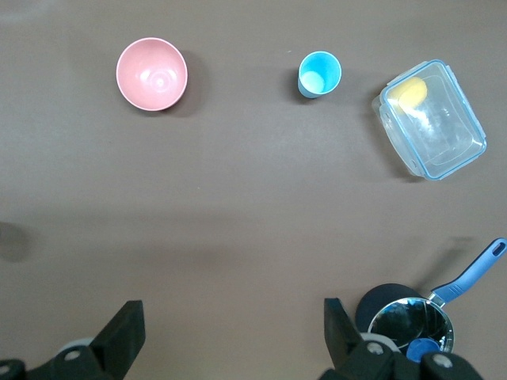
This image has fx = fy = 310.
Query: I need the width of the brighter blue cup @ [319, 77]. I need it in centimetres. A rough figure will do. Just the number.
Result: 8
